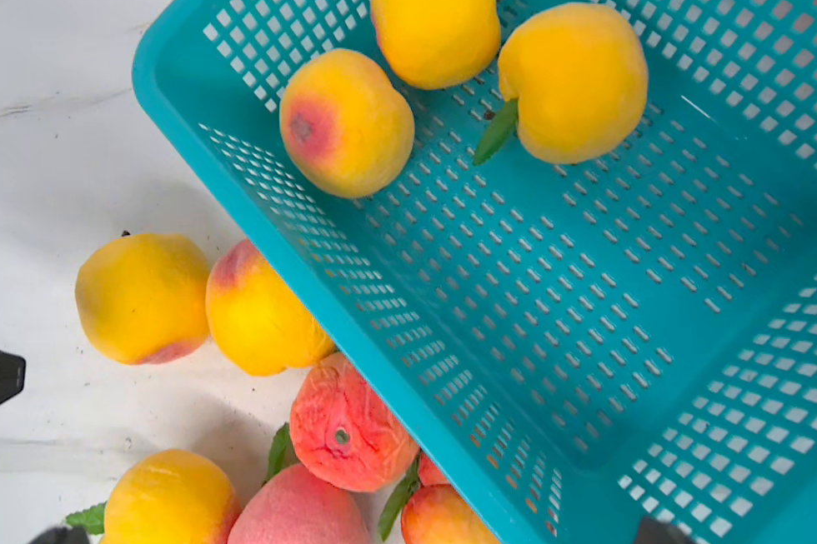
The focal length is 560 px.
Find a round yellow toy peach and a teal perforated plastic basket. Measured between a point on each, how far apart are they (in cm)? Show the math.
Round yellow toy peach: at (346, 117), depth ≈ 30.4 cm
Teal perforated plastic basket: at (690, 329), depth ≈ 30.3 cm
Difference across the image ≈ 21.5 cm
Depth difference = 30.4 − 30.3 = 0.1 cm
Distance = √(difference across the image² + depth difference²) = √(21.5² + 0.1²) = 21.5 cm
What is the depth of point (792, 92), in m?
0.276
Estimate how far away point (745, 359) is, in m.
0.277
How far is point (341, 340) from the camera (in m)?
0.243
